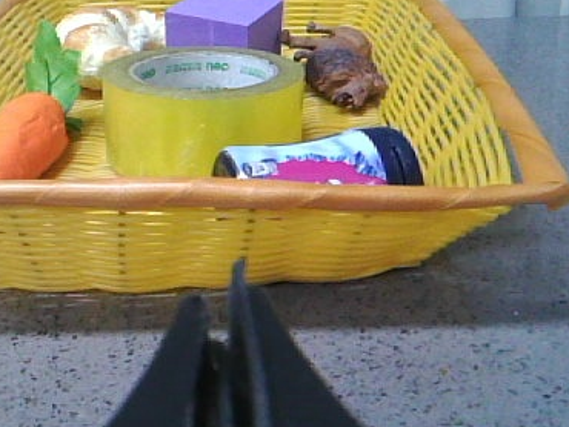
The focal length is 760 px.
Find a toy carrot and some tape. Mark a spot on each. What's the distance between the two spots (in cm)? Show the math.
Toy carrot: pixel (25, 139), depth ≈ 38.6 cm
Tape: pixel (176, 103), depth ≈ 36.7 cm
Gap across the image ≈ 7.9 cm
Depth gap = 38.6 - 36.7 = 1.9 cm
Straight-line distance = sqrt(gap across the image^2 + depth gap^2) = sqrt(7.9^2 + 1.9^2) = 8.1 cm
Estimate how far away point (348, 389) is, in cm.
25.3
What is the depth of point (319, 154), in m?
0.30
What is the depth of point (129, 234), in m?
0.27
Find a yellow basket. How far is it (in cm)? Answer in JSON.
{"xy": [19, 244], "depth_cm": 27.5}
